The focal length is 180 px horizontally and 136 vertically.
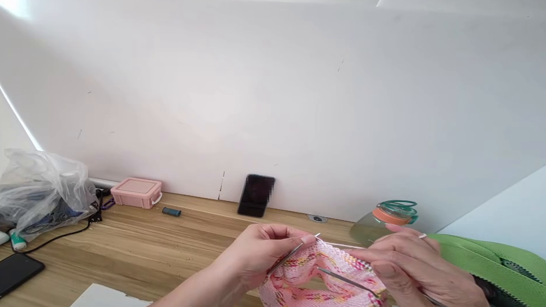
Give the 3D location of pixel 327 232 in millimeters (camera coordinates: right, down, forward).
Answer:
(149, 293, 541)

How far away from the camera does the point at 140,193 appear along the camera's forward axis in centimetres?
40.2

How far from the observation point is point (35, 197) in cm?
26.1

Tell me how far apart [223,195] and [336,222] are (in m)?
0.363

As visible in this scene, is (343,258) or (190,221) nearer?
(343,258)

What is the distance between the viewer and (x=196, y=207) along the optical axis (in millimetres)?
492

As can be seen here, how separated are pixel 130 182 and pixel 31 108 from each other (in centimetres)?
47.1

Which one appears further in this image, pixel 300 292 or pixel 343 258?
pixel 300 292

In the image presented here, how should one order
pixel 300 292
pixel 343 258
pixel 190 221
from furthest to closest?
pixel 190 221
pixel 300 292
pixel 343 258

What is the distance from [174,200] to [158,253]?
8.67 inches

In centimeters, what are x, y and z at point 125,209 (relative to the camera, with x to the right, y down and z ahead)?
(-39.9, 20.1, 39.3)

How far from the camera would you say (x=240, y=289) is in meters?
0.165

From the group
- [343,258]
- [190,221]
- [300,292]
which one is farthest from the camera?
[190,221]

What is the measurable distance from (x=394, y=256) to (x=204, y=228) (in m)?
0.378

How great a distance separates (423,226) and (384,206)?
0.971 feet

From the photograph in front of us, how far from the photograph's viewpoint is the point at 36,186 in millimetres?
280

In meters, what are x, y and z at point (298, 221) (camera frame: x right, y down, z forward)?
(0.075, 0.264, 0.550)

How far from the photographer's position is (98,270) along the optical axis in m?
0.229

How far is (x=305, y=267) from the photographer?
0.706 ft

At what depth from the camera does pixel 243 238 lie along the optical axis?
0.667ft

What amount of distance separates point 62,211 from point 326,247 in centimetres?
52.9

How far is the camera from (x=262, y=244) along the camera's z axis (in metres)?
0.191
